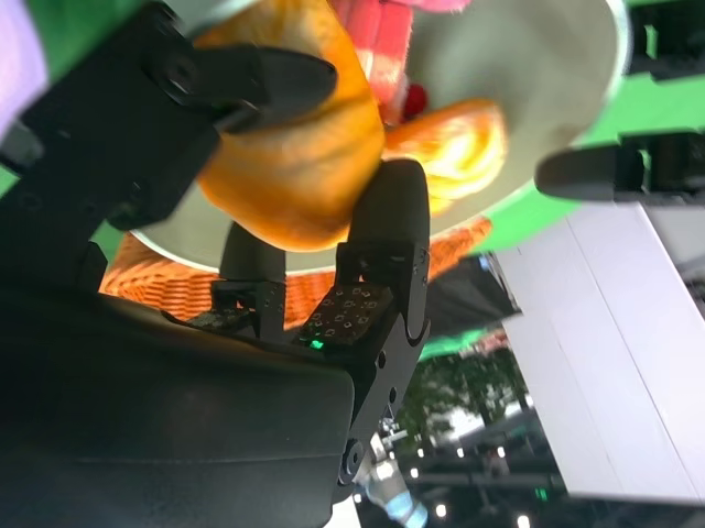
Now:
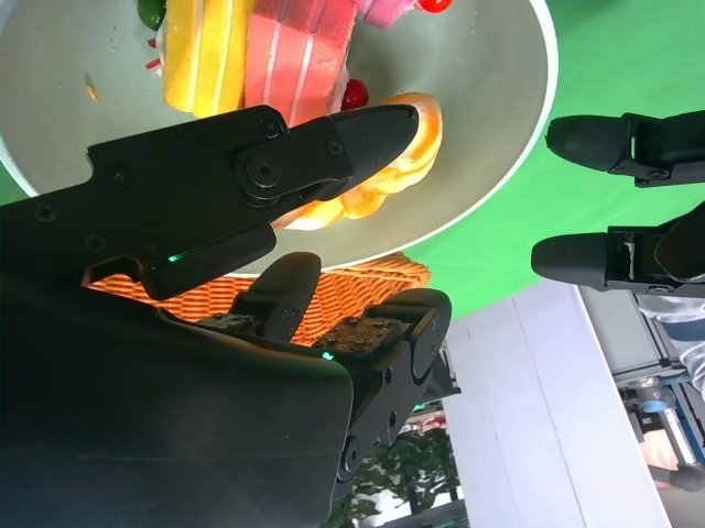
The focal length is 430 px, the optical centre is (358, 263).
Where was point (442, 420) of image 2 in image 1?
[503, 337]
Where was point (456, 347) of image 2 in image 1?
[510, 265]
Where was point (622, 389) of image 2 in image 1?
[689, 282]
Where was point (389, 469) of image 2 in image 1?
[457, 388]
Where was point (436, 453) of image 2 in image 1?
[501, 368]
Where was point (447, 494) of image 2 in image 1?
[516, 402]
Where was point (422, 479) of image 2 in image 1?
[490, 392]
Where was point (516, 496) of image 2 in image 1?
[586, 400]
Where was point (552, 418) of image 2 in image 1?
[617, 323]
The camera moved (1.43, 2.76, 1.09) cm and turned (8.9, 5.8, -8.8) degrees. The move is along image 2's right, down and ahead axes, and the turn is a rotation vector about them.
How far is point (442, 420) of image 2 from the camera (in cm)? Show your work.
Same point in image 1: (503, 337)
Lens distortion: small
With the camera's turn undone = (503, 337) rotated by (-8.9, -5.8, 8.8) degrees = (443, 424)
Disparity in y = 424 - 420 = 4 px, too small to triangulate
Estimated depth ~ 295.0 cm
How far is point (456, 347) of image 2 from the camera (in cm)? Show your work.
Same point in image 1: (510, 265)
Lens distortion: small
With the camera's turn undone = (510, 265) rotated by (-8.9, -5.8, 8.8) degrees = (458, 351)
Disparity in y = 351 - 347 = 4 px, too small to triangulate
Estimated depth ~ 257.8 cm
